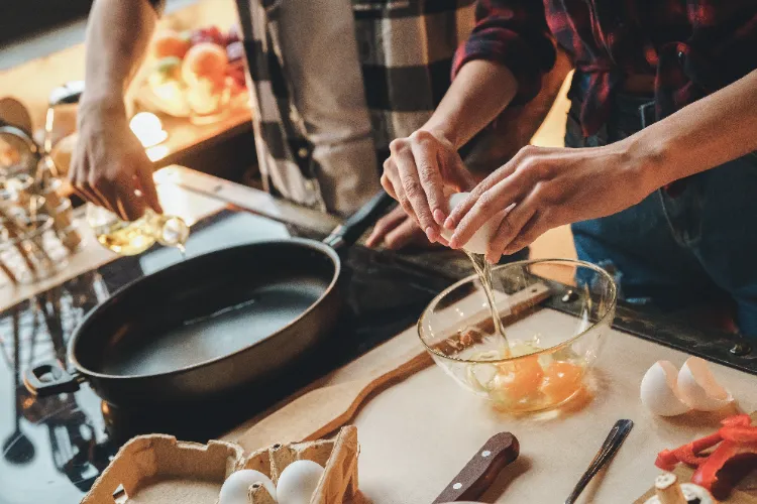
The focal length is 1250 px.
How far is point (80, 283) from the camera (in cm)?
155.2
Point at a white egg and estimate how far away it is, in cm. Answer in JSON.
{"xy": [479, 234], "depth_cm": 108.6}
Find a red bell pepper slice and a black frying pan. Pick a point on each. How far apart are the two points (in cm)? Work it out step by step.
Red bell pepper slice: pixel (687, 453), depth ≈ 99.2 cm
Black frying pan: pixel (209, 321), depth ≈ 135.8 cm
Gap in the image plane ≈ 43.7 cm
Depth gap = 135.8 - 99.2 = 36.6 cm
Total distance = √(gap in the image plane² + depth gap²) = √(43.7² + 36.6²) = 57.0 cm
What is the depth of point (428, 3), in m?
1.552
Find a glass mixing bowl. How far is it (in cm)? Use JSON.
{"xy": [531, 328], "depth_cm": 123.2}
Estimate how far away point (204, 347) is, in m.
1.301
